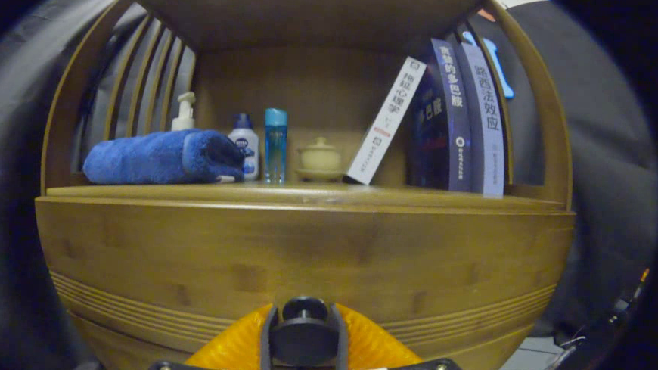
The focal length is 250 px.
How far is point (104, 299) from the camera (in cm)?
14.2
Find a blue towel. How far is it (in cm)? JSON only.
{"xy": [190, 154], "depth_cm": 19.8}
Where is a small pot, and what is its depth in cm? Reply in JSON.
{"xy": [321, 154], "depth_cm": 39.1}
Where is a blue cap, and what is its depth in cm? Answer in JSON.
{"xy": [274, 115], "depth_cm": 38.8}
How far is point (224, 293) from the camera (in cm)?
13.9
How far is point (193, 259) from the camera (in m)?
0.136
